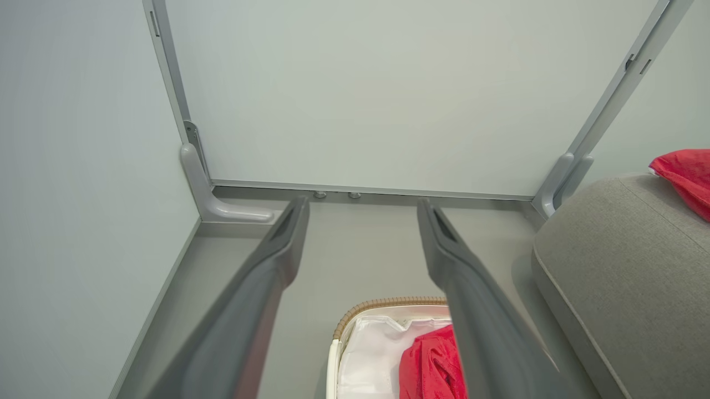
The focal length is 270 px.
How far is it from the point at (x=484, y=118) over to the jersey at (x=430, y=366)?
54.9 centimeters
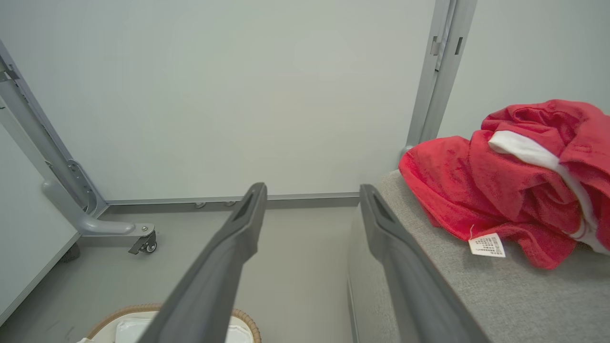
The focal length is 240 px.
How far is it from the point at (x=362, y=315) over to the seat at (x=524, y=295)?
19.9 centimeters
